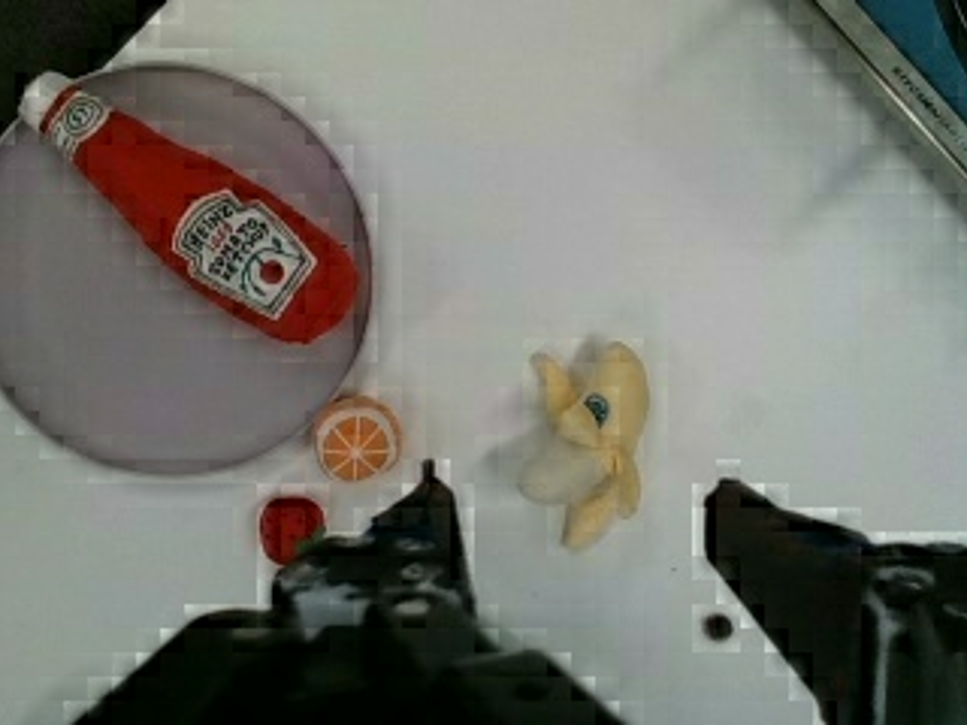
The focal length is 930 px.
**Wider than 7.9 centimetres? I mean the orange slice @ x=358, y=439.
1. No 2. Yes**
1.

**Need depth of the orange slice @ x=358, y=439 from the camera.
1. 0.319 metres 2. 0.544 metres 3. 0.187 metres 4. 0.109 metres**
2.

